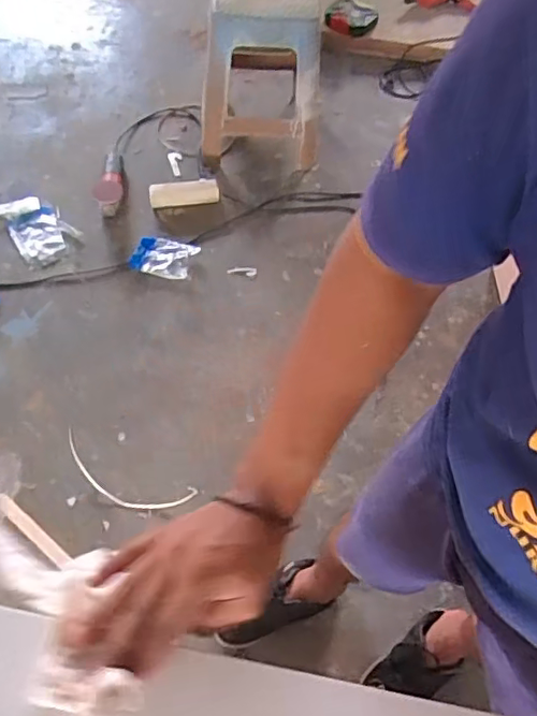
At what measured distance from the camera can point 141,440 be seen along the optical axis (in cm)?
139.2

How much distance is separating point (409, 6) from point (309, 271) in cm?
127.5

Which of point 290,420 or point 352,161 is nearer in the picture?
point 290,420

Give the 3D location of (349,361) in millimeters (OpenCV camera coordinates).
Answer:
(57, 1, 426)

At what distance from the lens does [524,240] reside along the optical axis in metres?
0.251

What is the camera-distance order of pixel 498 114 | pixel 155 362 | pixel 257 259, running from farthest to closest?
pixel 257 259
pixel 155 362
pixel 498 114

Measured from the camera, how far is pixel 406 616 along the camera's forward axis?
48.40 inches

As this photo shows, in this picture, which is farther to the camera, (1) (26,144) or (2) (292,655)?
(1) (26,144)

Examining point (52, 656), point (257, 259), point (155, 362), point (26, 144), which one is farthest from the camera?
point (26, 144)

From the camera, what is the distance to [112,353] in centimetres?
148.7

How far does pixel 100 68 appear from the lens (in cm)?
203.8

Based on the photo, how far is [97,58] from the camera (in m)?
2.066

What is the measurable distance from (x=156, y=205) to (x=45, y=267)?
361mm

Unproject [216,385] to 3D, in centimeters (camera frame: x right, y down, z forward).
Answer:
(-12.1, 6.2, 139.7)

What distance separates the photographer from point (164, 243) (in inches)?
65.70

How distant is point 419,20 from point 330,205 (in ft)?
3.210

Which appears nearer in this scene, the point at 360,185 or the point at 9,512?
the point at 9,512

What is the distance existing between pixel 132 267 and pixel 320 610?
0.989m

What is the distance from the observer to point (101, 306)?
61.17 inches

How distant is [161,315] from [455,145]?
4.336 ft

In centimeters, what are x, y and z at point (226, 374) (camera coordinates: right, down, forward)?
(-10.1, 3.5, 143.0)

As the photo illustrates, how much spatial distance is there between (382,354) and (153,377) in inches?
43.25

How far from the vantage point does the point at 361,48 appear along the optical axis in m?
2.137
